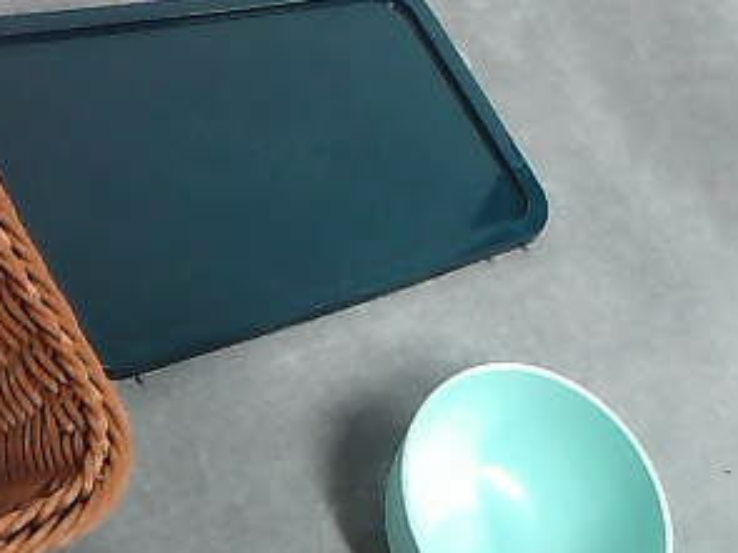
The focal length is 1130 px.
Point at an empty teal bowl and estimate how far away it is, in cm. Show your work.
Pixel: (531, 514)
Edges: (386, 494), (672, 532)
Apparent size = √((672 − 386)² + (532 − 494)²) = 289 px
Real size ≈ 11.7 cm
Depth = focal length × real size / apparent size = 1130 × 11.7 / 289 = 45.7 cm
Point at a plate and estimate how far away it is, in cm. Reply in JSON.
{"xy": [218, 151], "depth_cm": 49.4}
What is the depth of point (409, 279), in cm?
51.2
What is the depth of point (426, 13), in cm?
59.5
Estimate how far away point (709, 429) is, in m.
0.568
